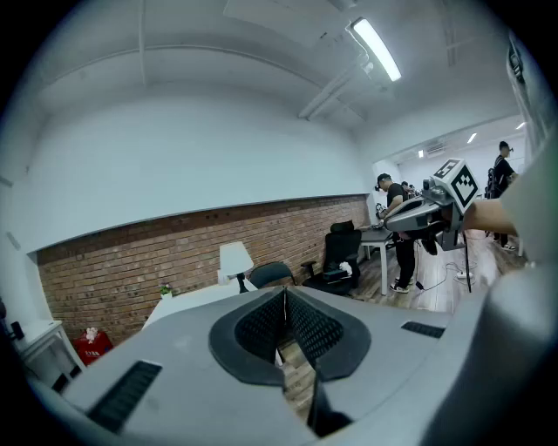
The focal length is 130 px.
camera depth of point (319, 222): 184 cm
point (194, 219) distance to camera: 105 cm
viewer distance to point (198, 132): 99 cm
